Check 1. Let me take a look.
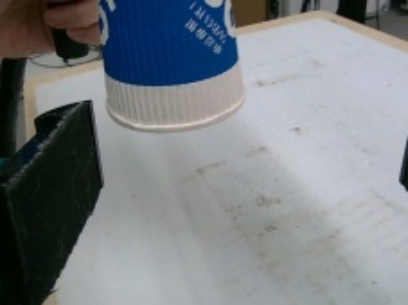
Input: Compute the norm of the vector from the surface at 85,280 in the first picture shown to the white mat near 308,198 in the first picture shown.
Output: 19 centimetres
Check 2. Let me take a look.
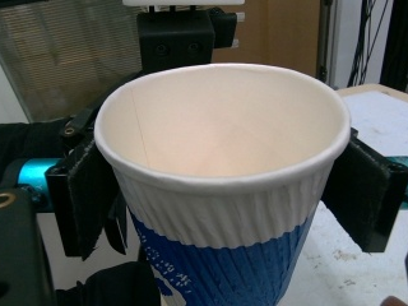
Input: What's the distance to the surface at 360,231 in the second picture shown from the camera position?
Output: 8 centimetres
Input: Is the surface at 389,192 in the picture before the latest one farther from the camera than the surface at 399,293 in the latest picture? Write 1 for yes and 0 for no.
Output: 1
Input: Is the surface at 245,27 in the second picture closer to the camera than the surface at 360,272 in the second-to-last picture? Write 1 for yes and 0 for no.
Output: 0
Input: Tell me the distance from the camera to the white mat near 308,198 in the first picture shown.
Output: 33 centimetres
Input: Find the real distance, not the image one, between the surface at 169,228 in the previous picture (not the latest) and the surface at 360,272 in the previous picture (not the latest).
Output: 15 centimetres
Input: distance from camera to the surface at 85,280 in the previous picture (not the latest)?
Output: 29 centimetres
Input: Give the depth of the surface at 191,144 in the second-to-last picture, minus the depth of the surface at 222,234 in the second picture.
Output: 34 centimetres
